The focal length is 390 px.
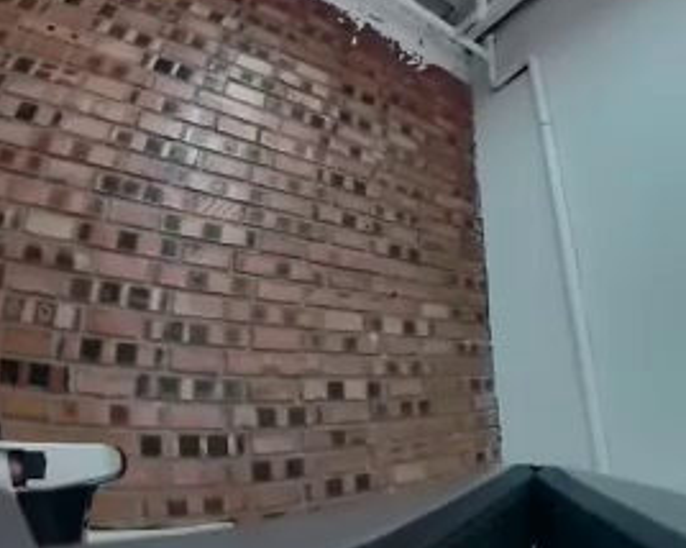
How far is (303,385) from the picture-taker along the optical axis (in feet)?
3.305

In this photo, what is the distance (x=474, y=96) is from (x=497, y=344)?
115.0 cm

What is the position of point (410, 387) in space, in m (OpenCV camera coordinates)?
(0.181, 0.332, 1.118)

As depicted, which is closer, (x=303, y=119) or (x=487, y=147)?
(x=303, y=119)

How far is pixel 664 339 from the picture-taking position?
70.1cm

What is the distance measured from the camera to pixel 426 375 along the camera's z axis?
3.781 ft

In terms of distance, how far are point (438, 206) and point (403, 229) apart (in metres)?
0.198

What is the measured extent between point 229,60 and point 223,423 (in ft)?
3.189

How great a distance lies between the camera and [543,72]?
1.253 m

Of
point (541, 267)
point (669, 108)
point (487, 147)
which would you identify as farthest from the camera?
point (487, 147)

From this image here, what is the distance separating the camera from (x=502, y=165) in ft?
4.527

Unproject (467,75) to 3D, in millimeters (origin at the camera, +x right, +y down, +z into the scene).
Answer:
(514, -952, 1676)

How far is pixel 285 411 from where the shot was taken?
3.189 feet

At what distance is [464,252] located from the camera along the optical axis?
1357mm

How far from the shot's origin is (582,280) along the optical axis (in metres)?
0.964

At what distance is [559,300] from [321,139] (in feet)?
2.912

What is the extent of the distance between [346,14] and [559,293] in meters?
1.320

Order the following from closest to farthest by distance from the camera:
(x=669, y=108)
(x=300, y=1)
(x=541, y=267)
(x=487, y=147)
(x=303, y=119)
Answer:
(x=669, y=108) < (x=541, y=267) < (x=303, y=119) < (x=300, y=1) < (x=487, y=147)

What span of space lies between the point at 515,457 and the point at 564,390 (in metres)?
0.311

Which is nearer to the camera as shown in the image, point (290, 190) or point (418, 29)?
point (290, 190)

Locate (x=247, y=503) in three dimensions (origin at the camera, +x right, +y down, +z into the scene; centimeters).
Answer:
(-24.9, 49.9, 87.2)

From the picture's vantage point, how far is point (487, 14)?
4.952ft

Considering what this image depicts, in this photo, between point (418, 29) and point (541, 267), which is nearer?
point (541, 267)
